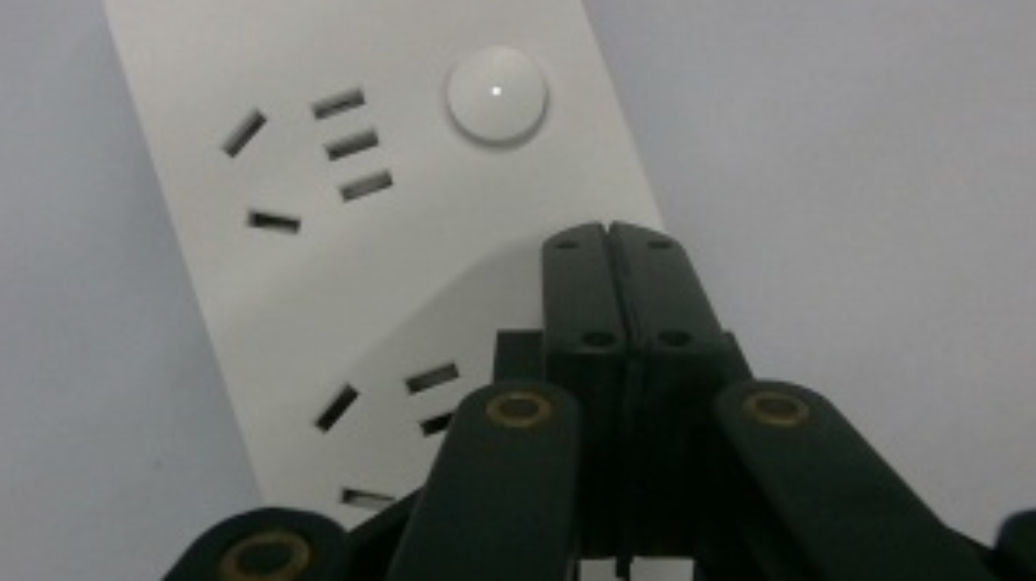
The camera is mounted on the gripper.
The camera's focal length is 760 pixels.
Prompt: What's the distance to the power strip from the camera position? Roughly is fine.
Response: 11 centimeters

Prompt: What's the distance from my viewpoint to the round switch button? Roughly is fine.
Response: 11 centimeters

